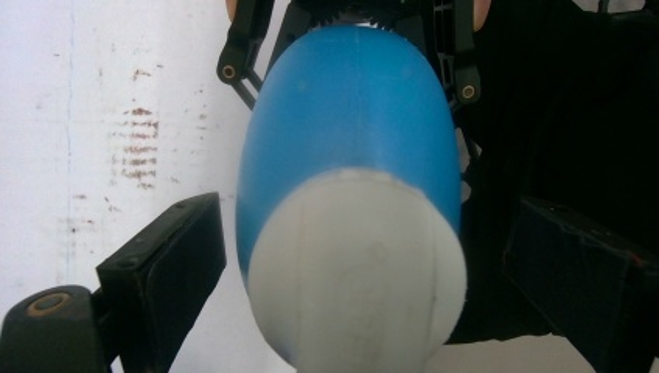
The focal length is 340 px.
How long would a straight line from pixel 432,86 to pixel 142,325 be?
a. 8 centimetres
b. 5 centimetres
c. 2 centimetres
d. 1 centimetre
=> a
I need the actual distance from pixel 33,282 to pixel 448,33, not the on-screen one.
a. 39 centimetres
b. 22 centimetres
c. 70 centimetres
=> a
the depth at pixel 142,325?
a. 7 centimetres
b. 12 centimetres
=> a
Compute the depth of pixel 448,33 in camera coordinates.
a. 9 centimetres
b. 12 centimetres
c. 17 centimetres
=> b
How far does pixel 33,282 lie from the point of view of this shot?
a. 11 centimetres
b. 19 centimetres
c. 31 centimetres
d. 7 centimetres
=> c
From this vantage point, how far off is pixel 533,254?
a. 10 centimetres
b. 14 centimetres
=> a
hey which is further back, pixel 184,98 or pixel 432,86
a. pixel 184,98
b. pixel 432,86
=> a
